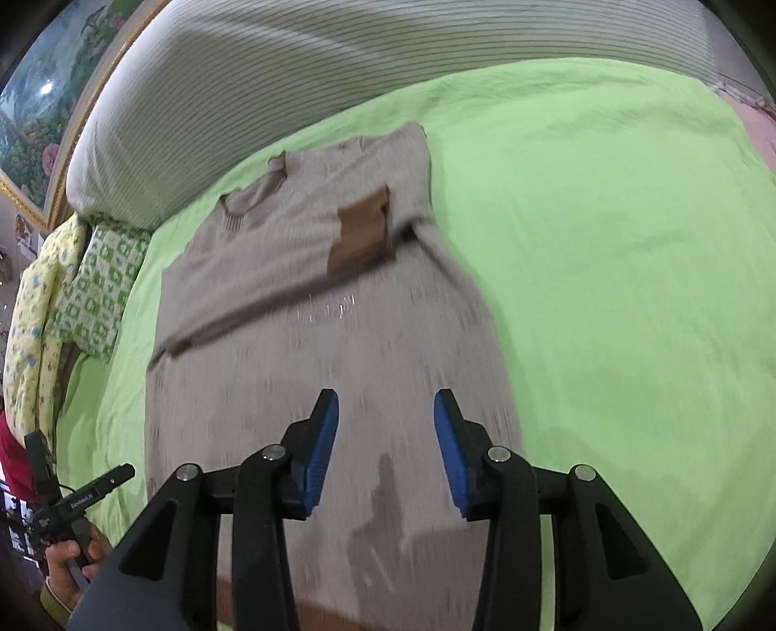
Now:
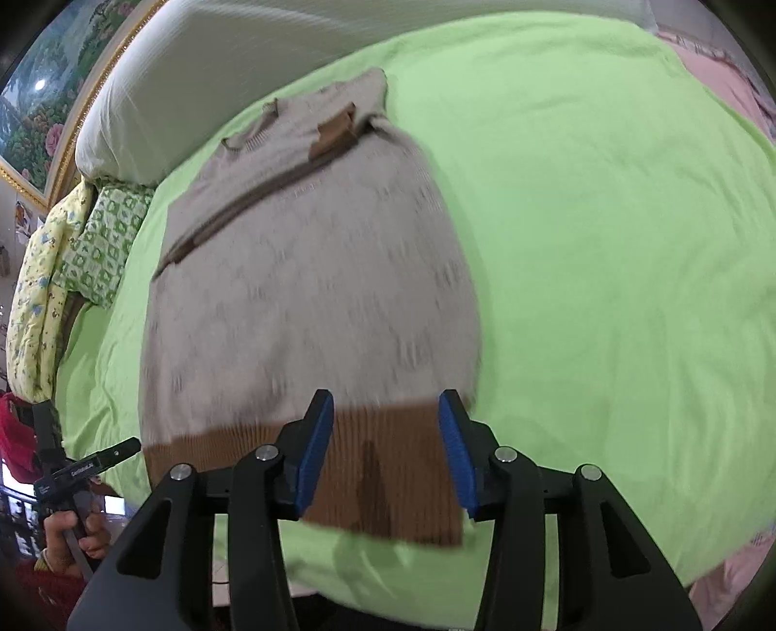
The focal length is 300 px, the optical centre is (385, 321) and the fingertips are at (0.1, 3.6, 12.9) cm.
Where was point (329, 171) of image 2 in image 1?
[355, 292]
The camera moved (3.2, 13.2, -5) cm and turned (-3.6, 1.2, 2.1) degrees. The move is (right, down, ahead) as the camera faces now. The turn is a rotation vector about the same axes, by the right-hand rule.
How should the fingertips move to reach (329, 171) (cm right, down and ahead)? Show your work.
Same point in image 1: (355, 292)
Lens distortion: too large to triangulate
Depth by eye ≈ 29.2 cm
Right of the camera ≈ -6.2 cm
Down from the camera ≈ -16.3 cm
From the fingertips = (right, down, depth) - fingertips = (-6.2, -16.3, 29.2) - (0.1, 3.6, 12.9) = (-6.3, -19.9, 16.3) cm
Between the fingers? no
